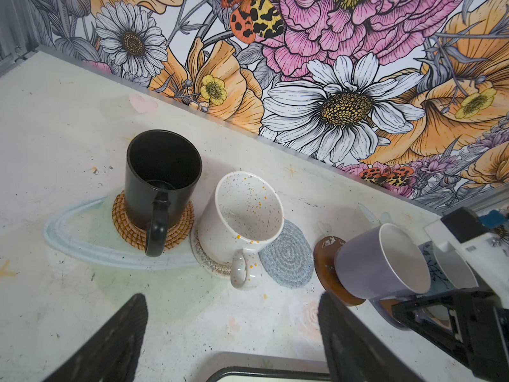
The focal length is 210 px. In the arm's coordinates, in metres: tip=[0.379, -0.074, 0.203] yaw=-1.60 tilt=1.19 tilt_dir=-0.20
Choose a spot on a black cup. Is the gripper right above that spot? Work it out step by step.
Black cup: at (164, 161)
Spot straight below the gripper: (163, 347)
Gap right in the picture ≈ -0.044 m
Gap up in the picture ≈ 0.181 m
Picture right, in the arm's axes = (cos(yaw), sin(yaw)) = (cos(-1.60), sin(-1.60)) = (-0.029, -1.000)
Picture up, in the arm's axes = (-sin(yaw), cos(yaw)) = (1.000, -0.029)
Move = gap right · picture right + gap up · picture up = -0.044 · (-0.029, -1.000) + 0.181 · (1.000, -0.029) = (0.182, 0.039) m
New position = tip + move = (0.379, -0.074) + (0.182, 0.039) = (0.561, -0.035) m
Distance to move = √(0.182² + 0.039²) = 0.186 m
Lined up (within 0.02 m)? 0.186 ≥ 0.02, so no
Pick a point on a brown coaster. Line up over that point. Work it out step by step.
Brown coaster: at (135, 235)
Spot straight below the gripper: (163, 347)
Gap right in the picture ≈ -0.058 m
Gap up in the picture ≈ 0.107 m
Picture right, in the arm's axes = (cos(yaw), sin(yaw)) = (cos(-1.60), sin(-1.60)) = (-0.029, -1.000)
Picture up, in the arm's axes = (-sin(yaw), cos(yaw)) = (1.000, -0.029)
Move = gap right · picture right + gap up · picture up = -0.058 · (-0.029, -1.000) + 0.107 · (1.000, -0.029) = (0.109, 0.055) m
New position = tip + move = (0.379, -0.074) + (0.109, 0.055) = (0.488, -0.019) m
Distance to move = √(0.109² + 0.055²) = 0.122 m
Lined up before the move (within 0.02 m)? 0.122 ≥ 0.02, so no
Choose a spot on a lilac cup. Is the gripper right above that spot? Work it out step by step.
Lilac cup: at (380, 264)
Spot straight below the gripper: (163, 347)
Gap right in the picture ≈ 0.250 m
Gap up in the picture ≈ 0.080 m
Picture right, in the arm's axes = (cos(yaw), sin(yaw)) = (cos(-1.60), sin(-1.60)) = (-0.029, -1.000)
Picture up, in the arm's axes = (-sin(yaw), cos(yaw)) = (1.000, -0.029)
Move = gap right · picture right + gap up · picture up = 0.250 · (-0.029, -1.000) + 0.080 · (1.000, -0.029) = (0.073, -0.252) m
New position = tip + move = (0.379, -0.074) + (0.073, -0.252) = (0.452, -0.326) m
Distance to move = √(0.073² + (-0.252)²) = 0.262 m
Lined up (within 0.02 m)? 0.262 ≥ 0.02, so no
